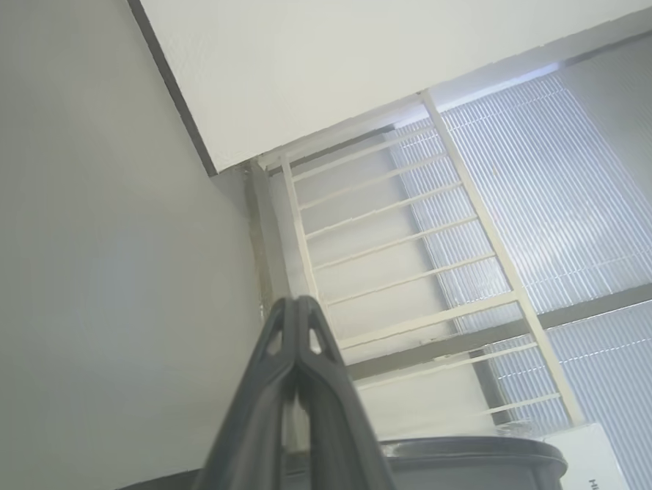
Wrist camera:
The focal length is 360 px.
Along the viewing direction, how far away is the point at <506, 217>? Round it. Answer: That's 142 centimetres.
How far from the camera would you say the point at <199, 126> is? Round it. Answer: Somewhere near 134 centimetres.
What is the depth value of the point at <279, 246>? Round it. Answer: Approximately 155 centimetres.
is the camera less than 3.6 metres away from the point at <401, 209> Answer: yes
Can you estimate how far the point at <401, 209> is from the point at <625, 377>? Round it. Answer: The distance is about 92 centimetres.
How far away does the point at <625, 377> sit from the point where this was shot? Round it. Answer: The depth is 115 centimetres.
